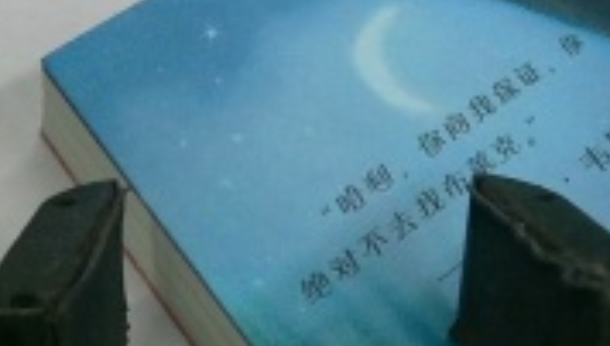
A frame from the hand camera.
[request] Please report the distance between the lens and the point at 344,299.
[reply] That's 0.098 meters.
[request] What depth would a depth sensor at the camera report for the point at 59,73?
[reply] Somewhere near 0.106 meters.
[request] Next, the distance between the point at 498,190 and the point at 553,207.
[reply] Straight line: 0.007 meters.
[request] I'd like the distance from the camera to the point at 286,22.
[reply] It's roughly 0.113 meters from the lens.
